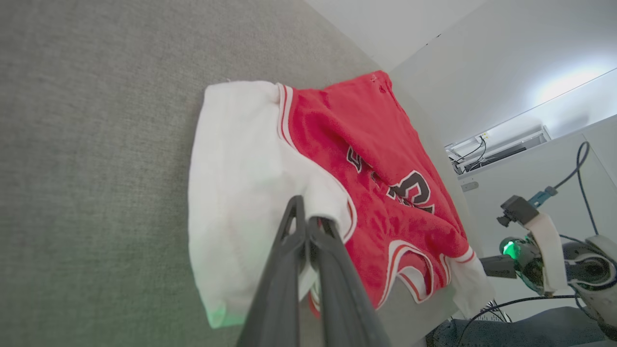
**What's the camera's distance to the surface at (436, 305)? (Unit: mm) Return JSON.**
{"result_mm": 267}

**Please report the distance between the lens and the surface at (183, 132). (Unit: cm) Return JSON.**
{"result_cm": 13.6}

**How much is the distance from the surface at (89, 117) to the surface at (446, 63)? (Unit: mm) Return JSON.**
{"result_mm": 962}

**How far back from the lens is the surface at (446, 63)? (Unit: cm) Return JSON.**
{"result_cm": 79.9}

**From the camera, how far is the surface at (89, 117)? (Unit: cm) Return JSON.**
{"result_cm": 10.9}

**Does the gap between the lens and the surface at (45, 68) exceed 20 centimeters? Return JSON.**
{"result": false}

